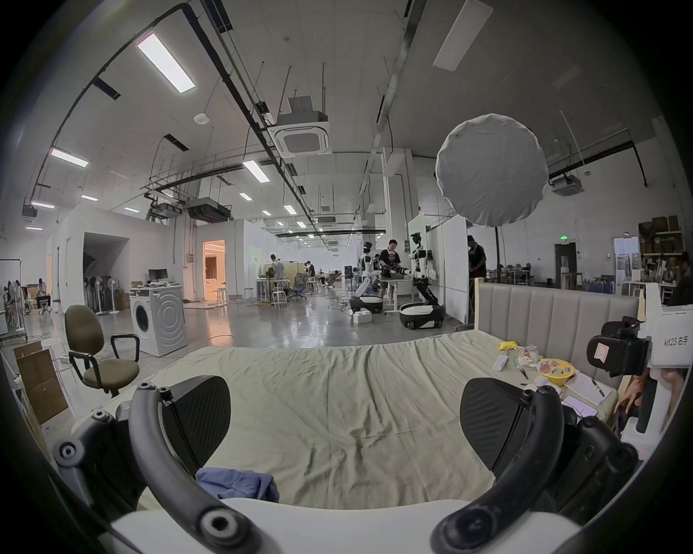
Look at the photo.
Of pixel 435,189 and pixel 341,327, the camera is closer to pixel 341,327.
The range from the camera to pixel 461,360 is 88 centimetres.
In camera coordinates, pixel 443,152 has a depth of 109 centimetres.
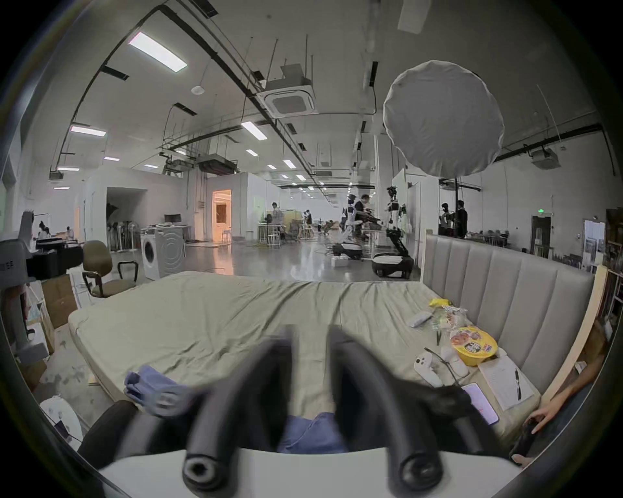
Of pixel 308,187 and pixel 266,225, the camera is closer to pixel 266,225.
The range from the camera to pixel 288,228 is 686 centimetres.
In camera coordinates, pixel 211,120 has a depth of 536 centimetres.
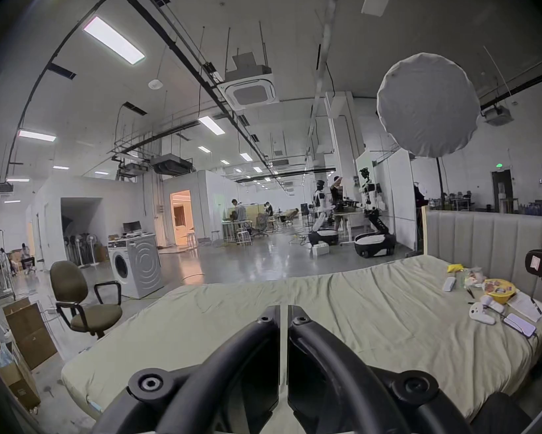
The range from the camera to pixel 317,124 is 693 centimetres.
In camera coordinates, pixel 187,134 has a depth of 693 centimetres.
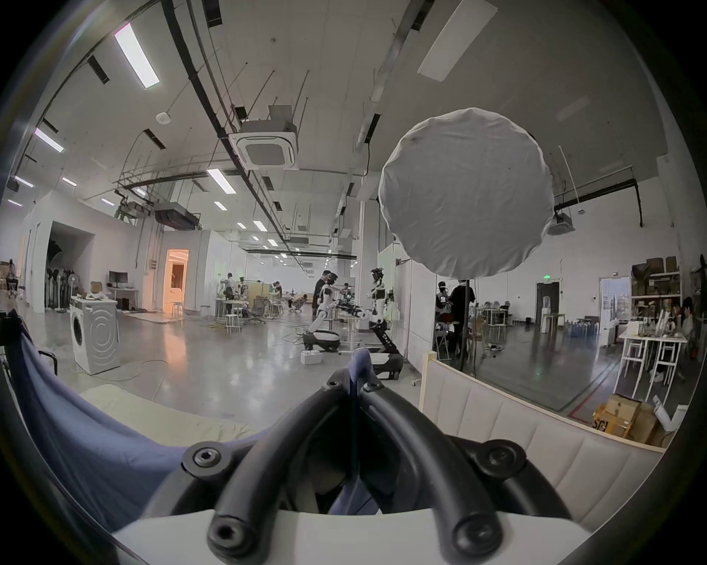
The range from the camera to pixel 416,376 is 266 centimetres.
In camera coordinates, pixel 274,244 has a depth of 726 centimetres.
